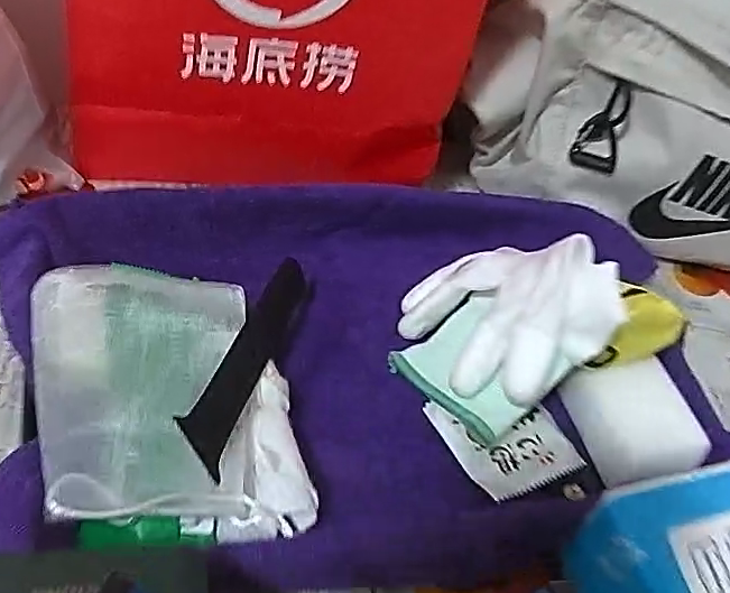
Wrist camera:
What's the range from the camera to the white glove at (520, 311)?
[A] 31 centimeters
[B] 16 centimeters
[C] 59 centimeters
A
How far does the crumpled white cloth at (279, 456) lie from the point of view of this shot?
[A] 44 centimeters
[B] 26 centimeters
B
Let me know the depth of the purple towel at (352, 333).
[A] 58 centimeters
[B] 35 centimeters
B
